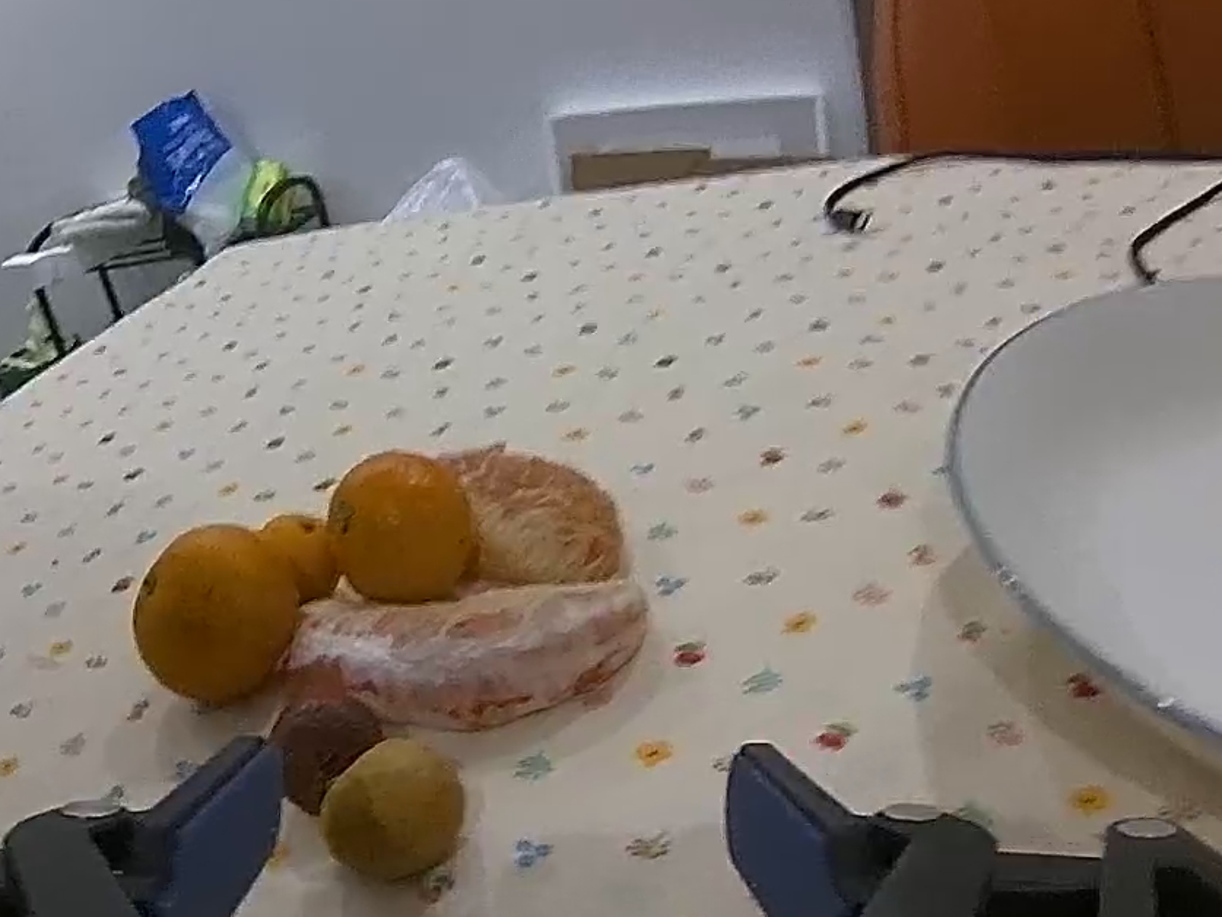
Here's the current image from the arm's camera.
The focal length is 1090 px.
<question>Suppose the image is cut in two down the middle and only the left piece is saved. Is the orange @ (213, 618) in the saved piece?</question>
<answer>yes</answer>
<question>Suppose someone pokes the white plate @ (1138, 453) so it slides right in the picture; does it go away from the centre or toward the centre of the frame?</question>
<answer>away from the centre</answer>
